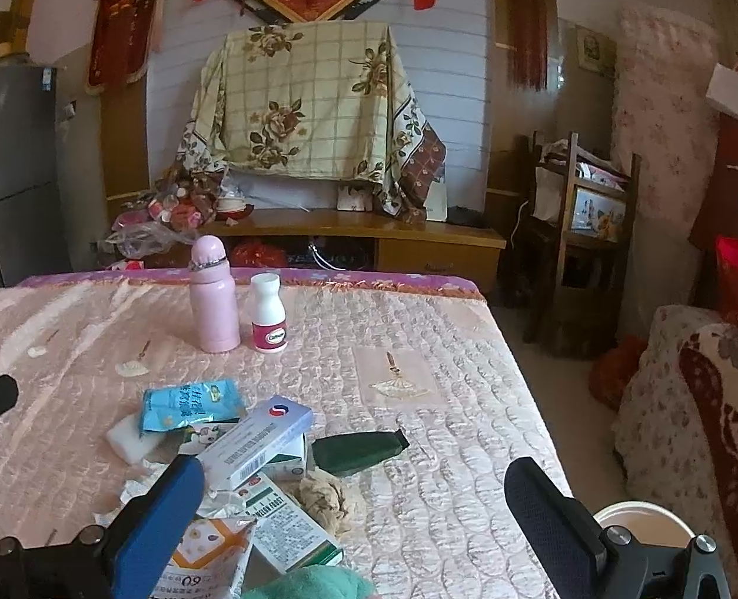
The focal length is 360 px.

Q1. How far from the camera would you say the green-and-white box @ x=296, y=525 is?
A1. Around 9.0 inches

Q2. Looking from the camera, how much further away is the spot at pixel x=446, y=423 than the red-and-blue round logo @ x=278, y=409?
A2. Around 2.9 inches

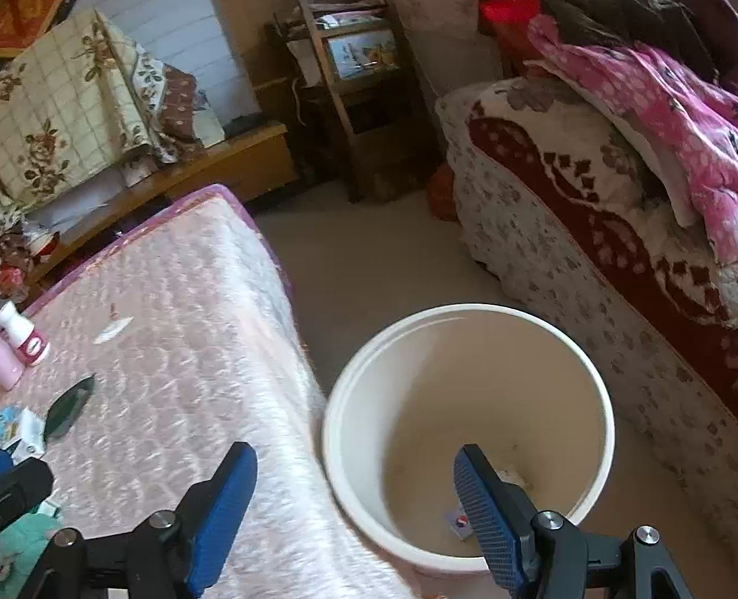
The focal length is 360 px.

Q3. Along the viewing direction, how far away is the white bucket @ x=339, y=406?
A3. Around 12.7 inches

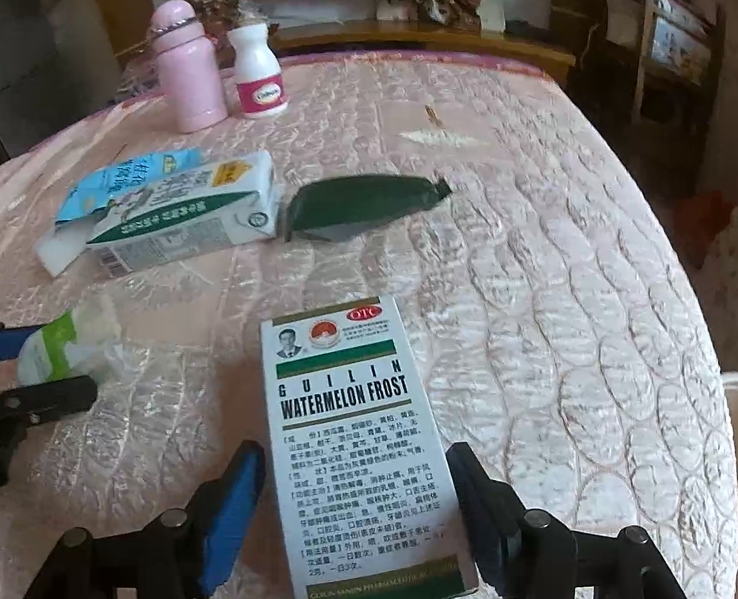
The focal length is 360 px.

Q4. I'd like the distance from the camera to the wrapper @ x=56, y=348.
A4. Around 5.0 inches

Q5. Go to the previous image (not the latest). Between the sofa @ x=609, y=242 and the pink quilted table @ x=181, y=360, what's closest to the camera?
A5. The pink quilted table

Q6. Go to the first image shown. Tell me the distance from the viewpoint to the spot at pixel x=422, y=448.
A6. Around 13.7 inches

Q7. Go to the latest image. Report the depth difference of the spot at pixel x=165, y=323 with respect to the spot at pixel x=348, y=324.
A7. Around 1.7 inches

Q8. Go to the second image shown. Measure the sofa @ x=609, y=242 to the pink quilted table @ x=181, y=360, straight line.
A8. Around 21.2 inches

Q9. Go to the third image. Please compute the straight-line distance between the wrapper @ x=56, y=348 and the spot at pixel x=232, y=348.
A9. Around 3.7 inches

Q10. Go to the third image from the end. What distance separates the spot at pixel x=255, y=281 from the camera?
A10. Around 18.3 inches

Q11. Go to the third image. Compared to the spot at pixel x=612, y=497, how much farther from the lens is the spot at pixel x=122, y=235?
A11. Around 2.8 inches

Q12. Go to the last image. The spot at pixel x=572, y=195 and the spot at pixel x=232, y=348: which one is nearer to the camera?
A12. The spot at pixel x=232, y=348

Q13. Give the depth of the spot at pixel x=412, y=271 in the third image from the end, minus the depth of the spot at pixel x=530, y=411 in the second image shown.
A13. 44.2 inches

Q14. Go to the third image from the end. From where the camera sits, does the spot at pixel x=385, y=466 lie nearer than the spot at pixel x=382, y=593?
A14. No

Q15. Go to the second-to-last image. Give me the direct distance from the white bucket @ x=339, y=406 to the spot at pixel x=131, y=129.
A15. Around 56.6 inches

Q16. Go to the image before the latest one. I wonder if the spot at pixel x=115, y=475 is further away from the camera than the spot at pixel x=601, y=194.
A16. No

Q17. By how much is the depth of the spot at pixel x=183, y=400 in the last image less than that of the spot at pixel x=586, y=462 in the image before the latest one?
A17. 4.9 inches

